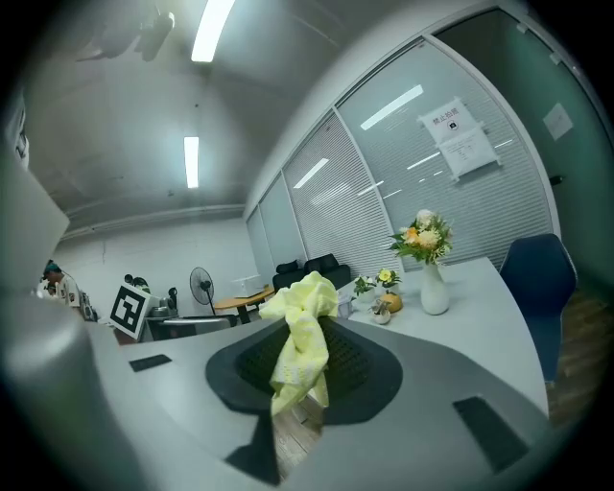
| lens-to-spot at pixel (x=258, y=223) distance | 3.15 meters. |
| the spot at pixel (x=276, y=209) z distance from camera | 2.37 meters. |
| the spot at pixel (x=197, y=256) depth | 3.07 meters. |
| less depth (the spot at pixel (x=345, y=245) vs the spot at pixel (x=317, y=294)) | The spot at pixel (x=317, y=294). |
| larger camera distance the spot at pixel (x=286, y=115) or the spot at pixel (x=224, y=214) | The spot at pixel (x=224, y=214). |
